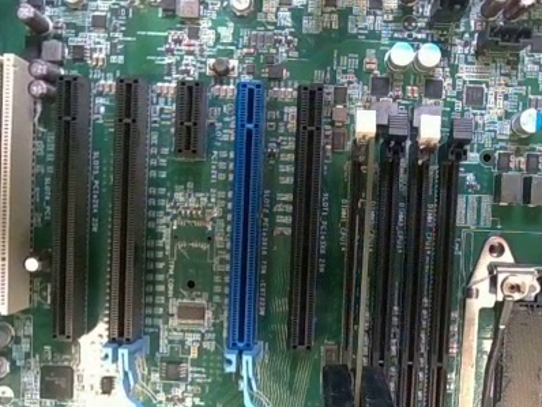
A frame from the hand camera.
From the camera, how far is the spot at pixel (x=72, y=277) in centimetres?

18.3

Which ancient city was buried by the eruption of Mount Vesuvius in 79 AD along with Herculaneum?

Pompeii

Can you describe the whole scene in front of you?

A green circuit board fills the view, with black slots and one blue slot running up and down across it. To the right are narrow memory slots with light and dark clips at their tops, and a metal bracket sits at the right edge. A white slot is partly visible on the left, and dark gripper tips show at the bottom.

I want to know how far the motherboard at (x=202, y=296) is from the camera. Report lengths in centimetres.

18.9

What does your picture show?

It shows a close-up of a green computer motherboard with several long slots and many small electronic components.

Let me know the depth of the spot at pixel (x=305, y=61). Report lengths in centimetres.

18.8

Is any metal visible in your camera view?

Yes, at the right edge.

